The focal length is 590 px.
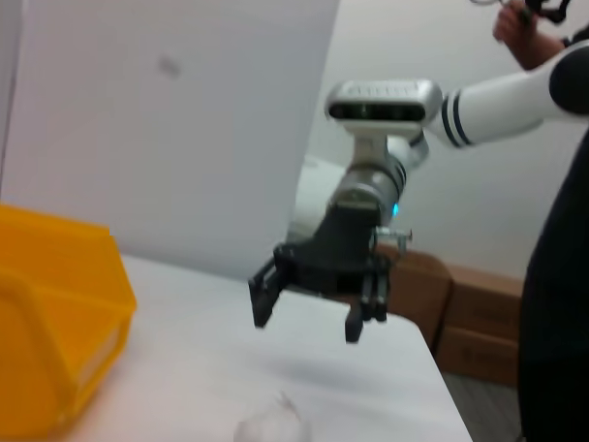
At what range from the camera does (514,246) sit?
3.036 metres

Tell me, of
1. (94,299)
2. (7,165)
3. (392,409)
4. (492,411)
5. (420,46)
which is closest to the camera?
(94,299)

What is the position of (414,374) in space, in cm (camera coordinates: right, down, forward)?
(12.8, 16.5, 63.7)

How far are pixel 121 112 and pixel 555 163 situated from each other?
2.608 m

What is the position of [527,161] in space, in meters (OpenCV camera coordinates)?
(1.142, -0.293, 2.928)

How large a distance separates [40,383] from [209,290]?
390mm

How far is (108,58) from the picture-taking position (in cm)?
79.7

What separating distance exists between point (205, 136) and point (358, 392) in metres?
0.424

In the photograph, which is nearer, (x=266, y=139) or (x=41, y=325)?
(x=41, y=325)

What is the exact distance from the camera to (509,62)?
9.122 ft

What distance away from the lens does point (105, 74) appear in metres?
0.802

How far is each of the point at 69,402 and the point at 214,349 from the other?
223mm

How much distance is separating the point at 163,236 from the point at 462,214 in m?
2.385

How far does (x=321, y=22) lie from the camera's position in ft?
2.614

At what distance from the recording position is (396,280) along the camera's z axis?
8.735 ft

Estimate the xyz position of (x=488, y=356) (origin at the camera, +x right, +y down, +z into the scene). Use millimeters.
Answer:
(879, 613, 2699)

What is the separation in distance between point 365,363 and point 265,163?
330 mm

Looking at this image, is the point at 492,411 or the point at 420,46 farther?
the point at 420,46

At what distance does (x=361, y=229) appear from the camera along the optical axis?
1.828 feet

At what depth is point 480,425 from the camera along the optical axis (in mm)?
2296

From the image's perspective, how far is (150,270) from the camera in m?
0.776

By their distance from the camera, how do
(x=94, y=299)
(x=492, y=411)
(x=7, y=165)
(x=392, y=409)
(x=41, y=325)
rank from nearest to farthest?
(x=41, y=325) < (x=94, y=299) < (x=392, y=409) < (x=7, y=165) < (x=492, y=411)

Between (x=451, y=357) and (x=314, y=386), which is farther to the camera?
(x=451, y=357)
